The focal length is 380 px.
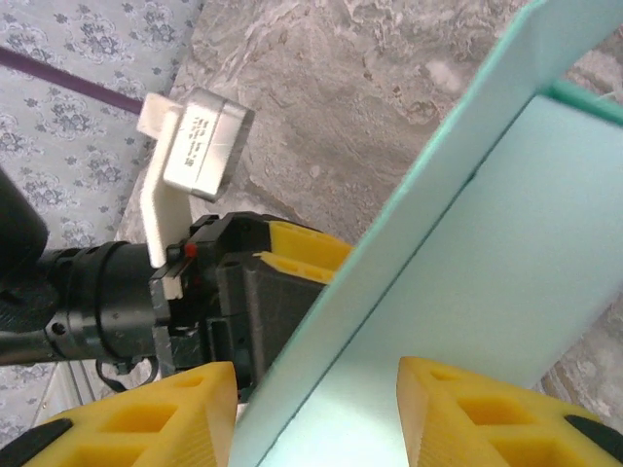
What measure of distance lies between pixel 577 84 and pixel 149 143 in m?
0.553

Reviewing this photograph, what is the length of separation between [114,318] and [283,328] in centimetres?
8.0

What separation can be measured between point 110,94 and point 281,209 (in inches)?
15.59

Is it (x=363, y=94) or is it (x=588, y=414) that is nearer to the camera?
(x=588, y=414)

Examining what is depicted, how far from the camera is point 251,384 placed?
154 mm

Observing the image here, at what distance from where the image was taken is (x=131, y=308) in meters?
0.167

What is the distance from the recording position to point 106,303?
16.8 centimetres

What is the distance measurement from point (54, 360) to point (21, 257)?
0.185 feet

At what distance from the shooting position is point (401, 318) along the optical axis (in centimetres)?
10.2

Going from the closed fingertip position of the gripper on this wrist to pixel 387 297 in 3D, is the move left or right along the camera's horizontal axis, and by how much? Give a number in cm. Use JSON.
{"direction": "right", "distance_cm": 1.9}

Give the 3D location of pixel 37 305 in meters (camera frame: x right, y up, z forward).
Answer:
(-0.119, -0.031, 0.162)

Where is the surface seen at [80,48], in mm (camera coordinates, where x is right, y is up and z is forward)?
(-316, 253, 511)

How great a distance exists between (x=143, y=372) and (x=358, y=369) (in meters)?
0.386

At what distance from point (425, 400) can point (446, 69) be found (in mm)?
226

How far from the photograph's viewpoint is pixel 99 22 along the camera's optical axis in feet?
1.694

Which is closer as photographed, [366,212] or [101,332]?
[101,332]

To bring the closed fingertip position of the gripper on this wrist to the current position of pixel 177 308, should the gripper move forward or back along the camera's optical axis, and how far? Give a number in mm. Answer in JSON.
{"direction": "forward", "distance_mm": 58}

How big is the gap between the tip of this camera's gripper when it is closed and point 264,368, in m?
0.061

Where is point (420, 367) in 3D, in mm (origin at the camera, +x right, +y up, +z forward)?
(24, -29, 83)

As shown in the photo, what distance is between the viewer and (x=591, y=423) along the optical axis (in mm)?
60

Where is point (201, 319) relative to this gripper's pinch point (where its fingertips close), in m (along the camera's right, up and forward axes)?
(-0.045, 0.002, 0.056)

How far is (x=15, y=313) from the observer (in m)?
0.160

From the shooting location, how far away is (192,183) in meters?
0.154

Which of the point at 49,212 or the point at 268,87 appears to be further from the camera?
the point at 49,212

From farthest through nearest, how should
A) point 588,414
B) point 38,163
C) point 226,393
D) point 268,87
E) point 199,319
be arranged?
point 38,163, point 268,87, point 199,319, point 226,393, point 588,414

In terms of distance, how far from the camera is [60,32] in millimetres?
493

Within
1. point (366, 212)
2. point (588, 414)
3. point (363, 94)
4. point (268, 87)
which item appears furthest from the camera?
point (268, 87)
